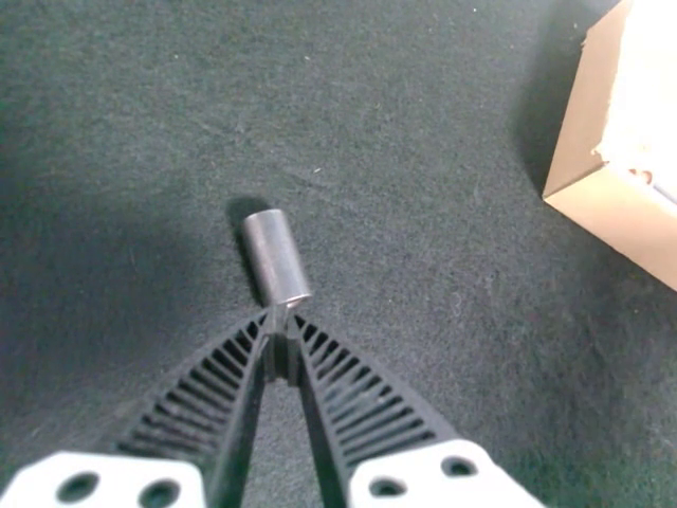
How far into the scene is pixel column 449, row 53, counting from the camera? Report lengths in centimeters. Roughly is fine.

24

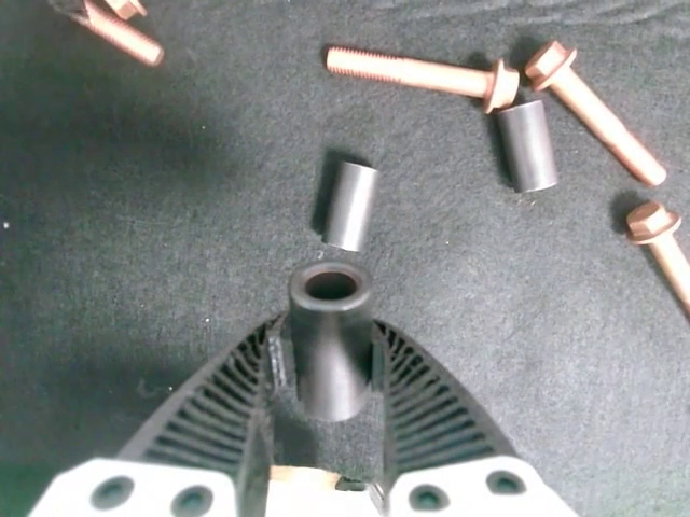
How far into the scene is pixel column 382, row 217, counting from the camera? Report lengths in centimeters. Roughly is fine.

22

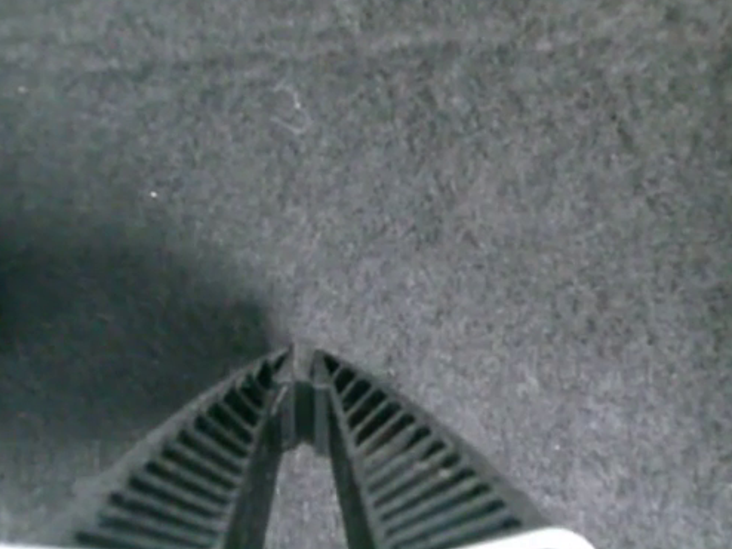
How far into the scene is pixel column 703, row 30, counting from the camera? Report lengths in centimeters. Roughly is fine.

13

